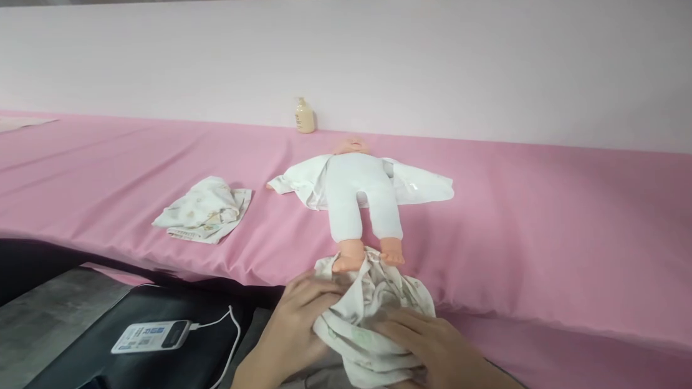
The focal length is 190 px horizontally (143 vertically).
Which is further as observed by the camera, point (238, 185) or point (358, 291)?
point (238, 185)

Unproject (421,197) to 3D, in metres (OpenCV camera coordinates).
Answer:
(0.193, 0.010, 0.494)

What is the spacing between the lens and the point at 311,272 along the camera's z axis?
0.904 ft

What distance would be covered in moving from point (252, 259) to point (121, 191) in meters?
0.493

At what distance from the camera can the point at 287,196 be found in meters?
0.493

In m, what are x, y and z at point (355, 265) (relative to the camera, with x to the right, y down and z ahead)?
(0.014, 0.142, 0.293)

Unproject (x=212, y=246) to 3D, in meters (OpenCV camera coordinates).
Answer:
(-0.250, 0.129, 0.365)

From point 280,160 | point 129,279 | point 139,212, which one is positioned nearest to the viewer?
point 139,212

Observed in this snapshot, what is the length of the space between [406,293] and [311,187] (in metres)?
0.341

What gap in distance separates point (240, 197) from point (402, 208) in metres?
0.393

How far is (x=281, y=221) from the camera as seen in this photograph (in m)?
0.421

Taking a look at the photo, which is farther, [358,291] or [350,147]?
[350,147]

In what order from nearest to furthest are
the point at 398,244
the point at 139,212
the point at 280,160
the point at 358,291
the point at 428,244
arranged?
the point at 358,291 < the point at 398,244 < the point at 428,244 < the point at 139,212 < the point at 280,160

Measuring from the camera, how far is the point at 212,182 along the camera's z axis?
45.2cm

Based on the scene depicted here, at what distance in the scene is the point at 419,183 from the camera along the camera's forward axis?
0.502m

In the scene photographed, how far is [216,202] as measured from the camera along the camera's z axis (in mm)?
399

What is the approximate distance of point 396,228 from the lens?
359mm

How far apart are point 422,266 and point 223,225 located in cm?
39.2

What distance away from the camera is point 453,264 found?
334mm

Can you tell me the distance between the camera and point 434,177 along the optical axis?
52.1cm

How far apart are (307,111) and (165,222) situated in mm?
689

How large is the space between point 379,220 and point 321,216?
13.6 cm

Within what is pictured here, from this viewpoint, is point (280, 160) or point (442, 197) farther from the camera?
point (280, 160)
